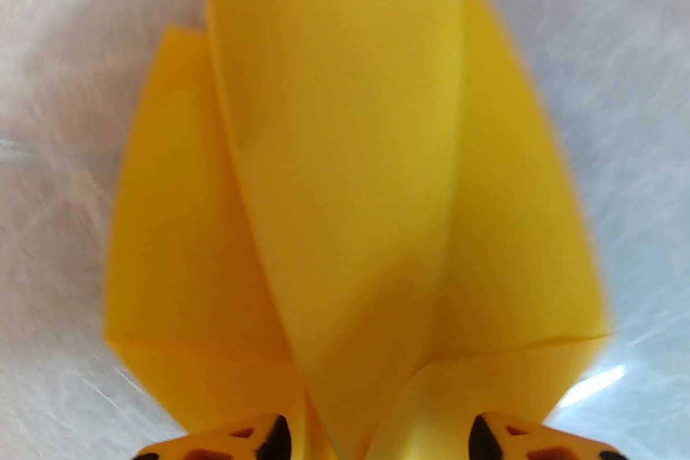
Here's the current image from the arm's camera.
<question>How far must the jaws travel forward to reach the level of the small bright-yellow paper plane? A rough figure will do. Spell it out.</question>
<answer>One inch.</answer>
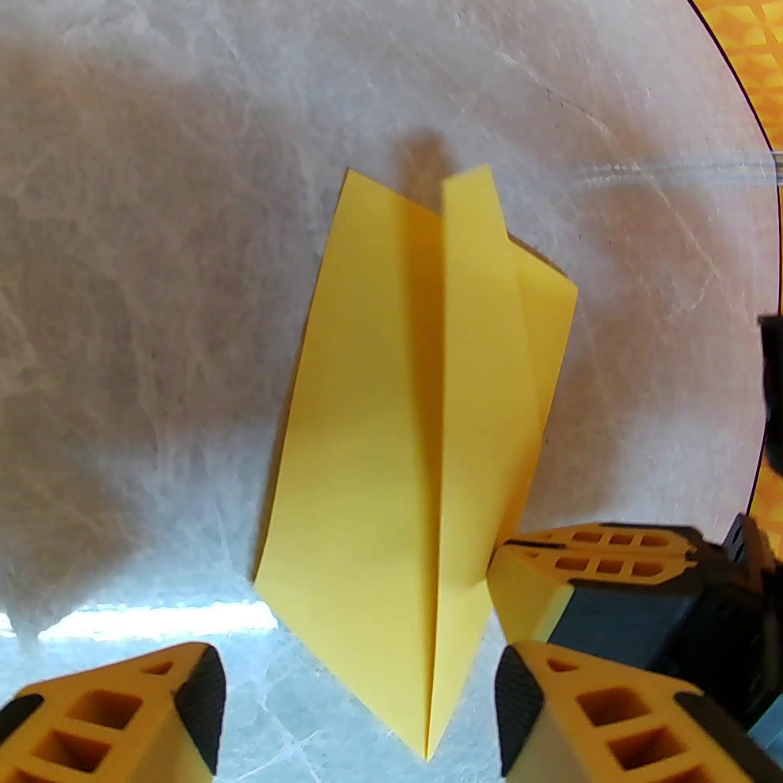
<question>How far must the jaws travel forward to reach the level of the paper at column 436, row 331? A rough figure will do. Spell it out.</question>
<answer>Three inches.</answer>
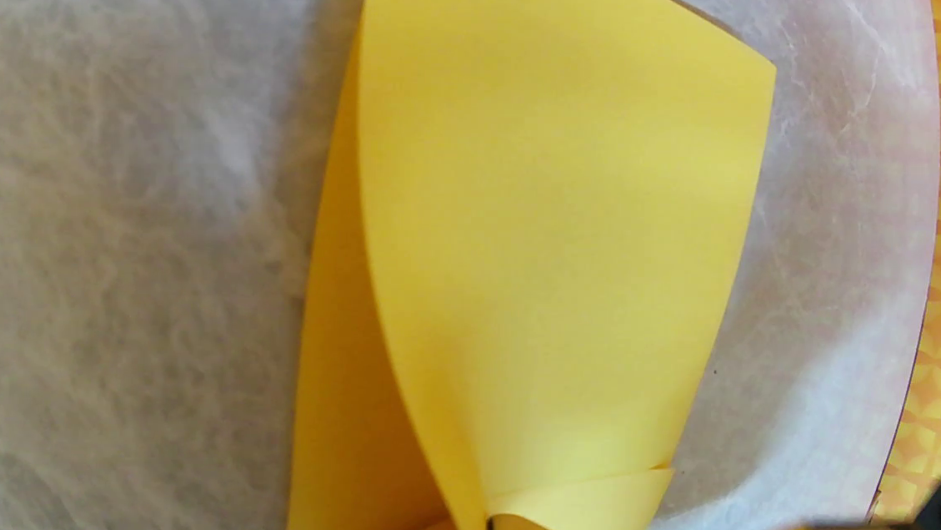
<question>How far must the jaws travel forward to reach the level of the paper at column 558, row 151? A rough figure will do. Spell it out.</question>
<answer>One inch.</answer>
